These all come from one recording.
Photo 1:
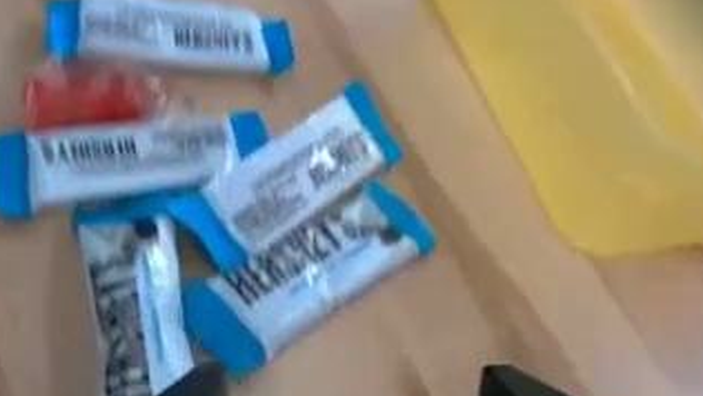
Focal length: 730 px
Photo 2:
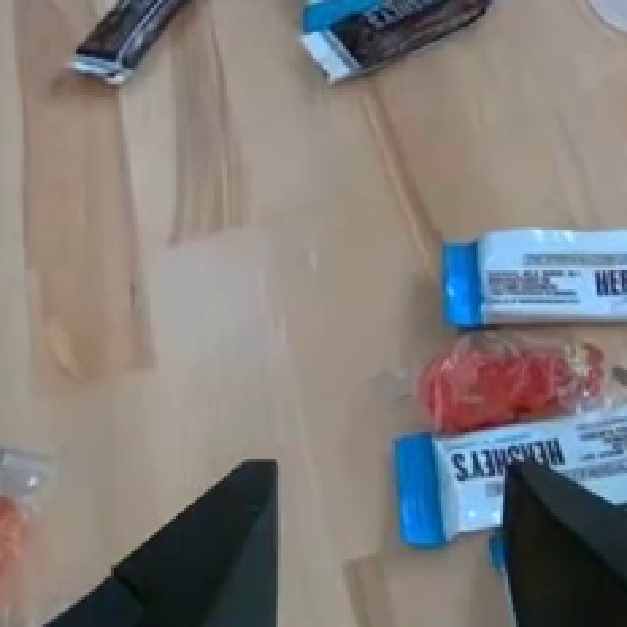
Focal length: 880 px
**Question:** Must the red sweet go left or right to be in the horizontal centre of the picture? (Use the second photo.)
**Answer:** left

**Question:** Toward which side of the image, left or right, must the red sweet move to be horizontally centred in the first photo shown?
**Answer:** right

